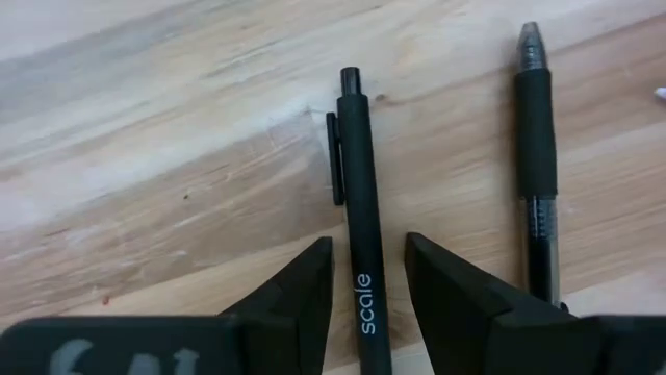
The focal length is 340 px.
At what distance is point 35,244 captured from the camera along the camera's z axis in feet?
0.37

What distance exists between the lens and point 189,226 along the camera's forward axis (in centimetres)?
11.1

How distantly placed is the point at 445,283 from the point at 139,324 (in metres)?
0.06

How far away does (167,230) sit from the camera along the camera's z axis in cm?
11.1

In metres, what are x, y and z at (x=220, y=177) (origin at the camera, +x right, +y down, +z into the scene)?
(-0.039, -0.004, 0.111)

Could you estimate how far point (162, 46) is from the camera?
11.4 cm

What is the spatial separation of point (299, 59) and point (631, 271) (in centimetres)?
12.7

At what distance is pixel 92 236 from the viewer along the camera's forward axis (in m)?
0.11

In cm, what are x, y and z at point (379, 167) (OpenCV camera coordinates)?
(1.4, -0.8, 11.0)

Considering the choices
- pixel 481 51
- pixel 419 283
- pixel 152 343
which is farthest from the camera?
pixel 481 51

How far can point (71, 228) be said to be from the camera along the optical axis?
11.2 centimetres

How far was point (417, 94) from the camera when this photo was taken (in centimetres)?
11.0

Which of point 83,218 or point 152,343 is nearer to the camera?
point 152,343

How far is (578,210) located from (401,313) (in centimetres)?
6.5

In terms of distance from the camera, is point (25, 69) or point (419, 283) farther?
point (25, 69)

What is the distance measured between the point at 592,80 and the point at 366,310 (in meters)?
0.10

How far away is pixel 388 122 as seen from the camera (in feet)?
0.36

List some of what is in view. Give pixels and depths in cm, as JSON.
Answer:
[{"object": "wooden counter", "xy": [157, 136], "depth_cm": 11.3}, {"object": "slim matte-black pen", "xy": [359, 198], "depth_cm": 10.2}]
